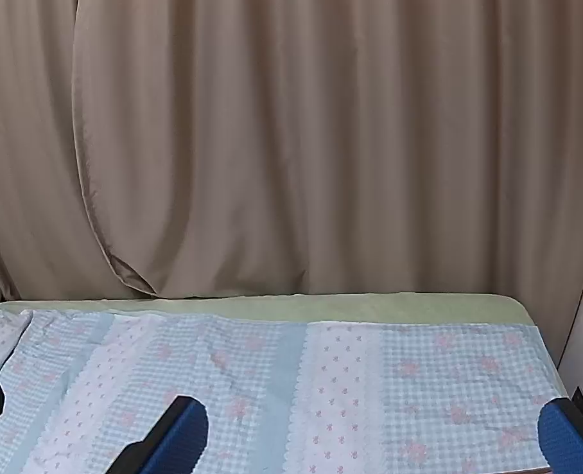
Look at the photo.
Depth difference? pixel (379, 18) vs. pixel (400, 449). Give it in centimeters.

Around 16.2 cm.

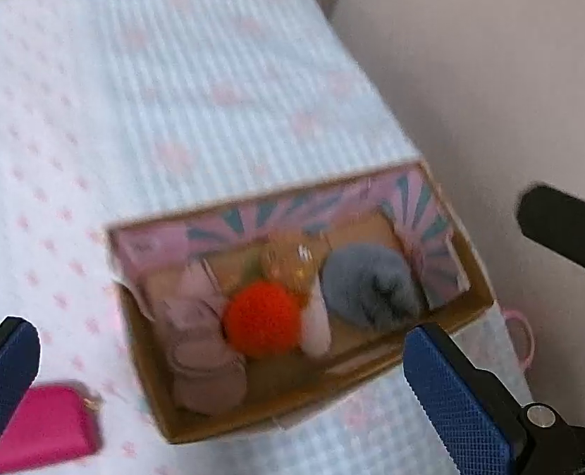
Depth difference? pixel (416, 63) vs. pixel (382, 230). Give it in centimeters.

Around 26.3 cm.

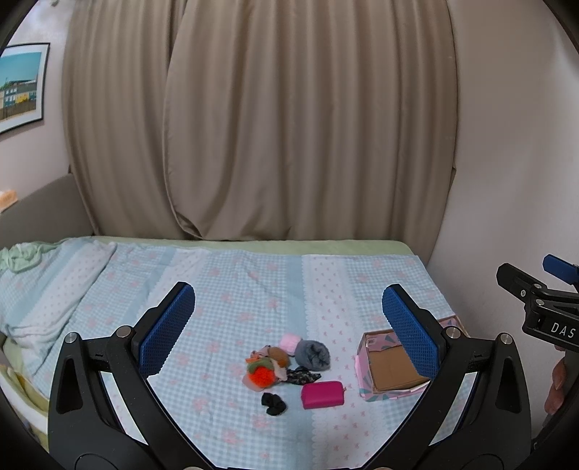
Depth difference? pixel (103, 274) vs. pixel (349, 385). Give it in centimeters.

Around 33.1 cm.

